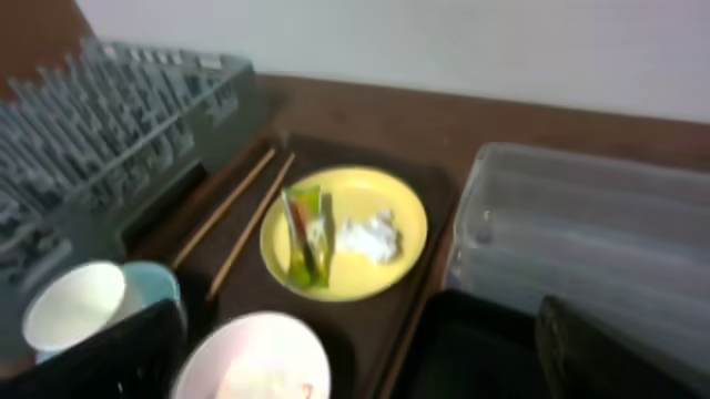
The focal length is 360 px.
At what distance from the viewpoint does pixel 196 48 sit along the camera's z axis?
78.4cm

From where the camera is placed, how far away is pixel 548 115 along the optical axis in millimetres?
533

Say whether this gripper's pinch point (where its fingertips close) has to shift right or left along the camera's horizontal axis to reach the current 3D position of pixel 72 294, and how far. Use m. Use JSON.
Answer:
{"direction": "left", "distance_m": 0.231}

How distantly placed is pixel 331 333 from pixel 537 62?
469mm

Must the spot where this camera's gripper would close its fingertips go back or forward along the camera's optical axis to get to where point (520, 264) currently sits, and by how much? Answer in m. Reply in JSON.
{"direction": "forward", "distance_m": 0.168}

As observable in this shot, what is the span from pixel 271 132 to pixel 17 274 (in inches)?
14.12

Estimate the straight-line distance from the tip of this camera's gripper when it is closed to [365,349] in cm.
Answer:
25.0

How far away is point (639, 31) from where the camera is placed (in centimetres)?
44.4

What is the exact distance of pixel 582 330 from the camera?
0.245ft

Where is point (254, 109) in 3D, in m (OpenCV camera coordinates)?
(-0.157, -0.143, 0.581)

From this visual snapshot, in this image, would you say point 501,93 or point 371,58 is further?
point 371,58

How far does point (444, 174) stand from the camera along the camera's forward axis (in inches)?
18.20

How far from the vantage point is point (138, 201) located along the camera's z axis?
439mm

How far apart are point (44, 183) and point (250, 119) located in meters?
0.315

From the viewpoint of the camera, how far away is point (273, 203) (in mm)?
466

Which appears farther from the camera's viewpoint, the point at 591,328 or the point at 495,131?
the point at 495,131

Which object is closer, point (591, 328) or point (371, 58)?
point (591, 328)

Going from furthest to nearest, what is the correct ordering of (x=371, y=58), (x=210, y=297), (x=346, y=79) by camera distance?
(x=346, y=79), (x=371, y=58), (x=210, y=297)

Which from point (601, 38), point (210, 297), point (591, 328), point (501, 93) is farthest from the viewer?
point (501, 93)

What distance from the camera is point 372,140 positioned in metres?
0.542

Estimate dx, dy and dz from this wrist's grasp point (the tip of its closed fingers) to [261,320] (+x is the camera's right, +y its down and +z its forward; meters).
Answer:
(-0.077, 0.070, 0.212)

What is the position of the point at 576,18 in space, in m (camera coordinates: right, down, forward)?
(0.291, -0.233, 0.462)

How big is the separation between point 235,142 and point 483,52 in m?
0.401

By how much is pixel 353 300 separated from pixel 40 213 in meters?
0.454

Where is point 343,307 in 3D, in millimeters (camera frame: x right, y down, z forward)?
(-8, 108, 353)

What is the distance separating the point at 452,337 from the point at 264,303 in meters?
0.186

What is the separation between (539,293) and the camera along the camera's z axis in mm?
276
